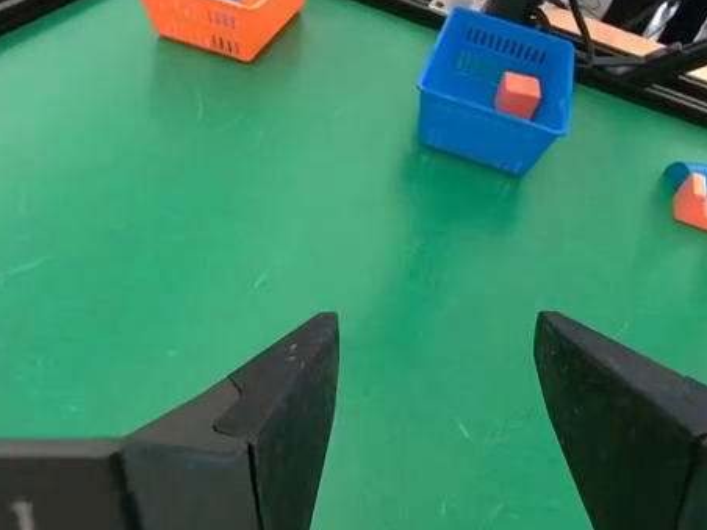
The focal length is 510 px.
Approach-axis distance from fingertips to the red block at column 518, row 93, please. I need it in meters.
Around 0.352 meters.
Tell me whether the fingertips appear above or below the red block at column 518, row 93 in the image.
Below.
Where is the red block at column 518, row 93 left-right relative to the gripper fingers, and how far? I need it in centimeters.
Right 9.8 centimeters.
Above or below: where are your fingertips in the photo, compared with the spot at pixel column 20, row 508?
Above.
